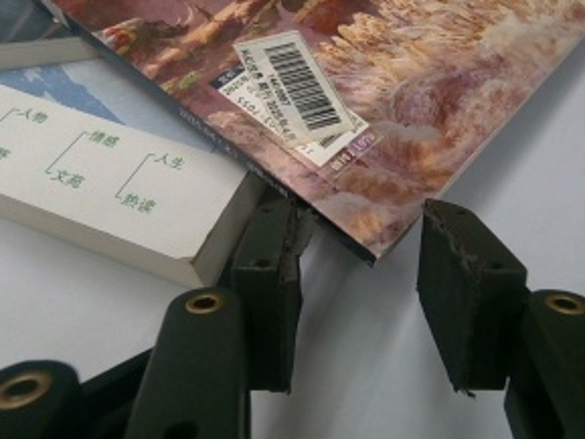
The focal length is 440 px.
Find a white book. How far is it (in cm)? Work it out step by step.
Position in the image: (55, 160)
Endpoints: (46, 231), (89, 115)
Size in the image = sqrt((89 - 46)**2 + (231 - 115)**2) = 124 px
Physical size ~ 3.4 cm
Depth = focal length * physical size / size in the image = 440 * 3.4 / 124 = 12.1 cm
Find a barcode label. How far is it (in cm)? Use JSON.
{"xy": [298, 94], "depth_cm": 11.3}
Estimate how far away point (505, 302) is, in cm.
7.4
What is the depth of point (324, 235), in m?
0.127
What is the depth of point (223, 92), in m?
0.109
